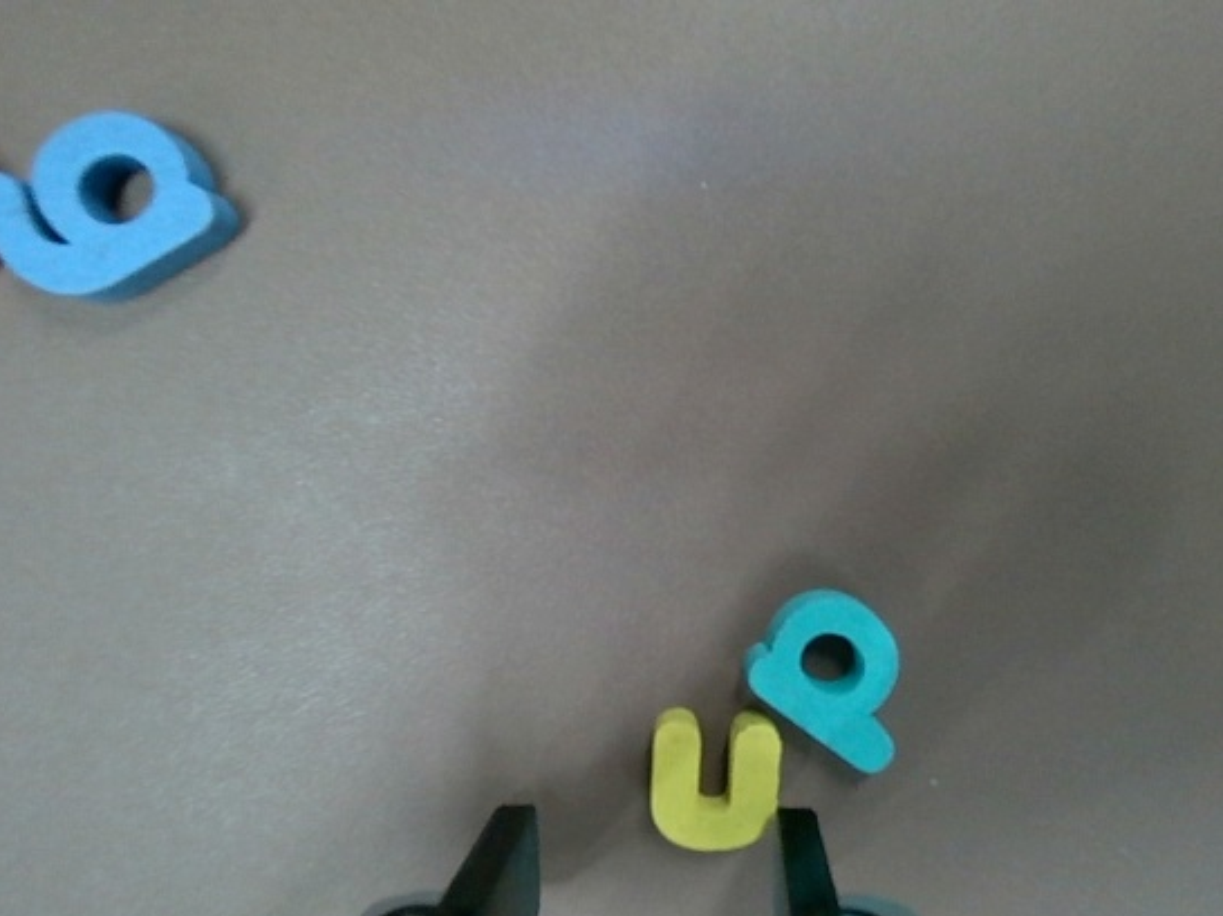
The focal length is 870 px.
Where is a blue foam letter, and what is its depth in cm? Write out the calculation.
Location: (63, 236)
Opposite edges: (11, 267), (196, 153)
Size in pixels = sqrt((196 - 11)^2 + (267 - 153)^2) = 217 px
True size ≈ 3.5 cm
Distance = focal length * true size / size in pixels = 870 * 3.5 / 217 = 14.0 cm
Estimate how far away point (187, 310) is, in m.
0.148
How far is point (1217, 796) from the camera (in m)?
0.173
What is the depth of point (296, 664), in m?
0.156
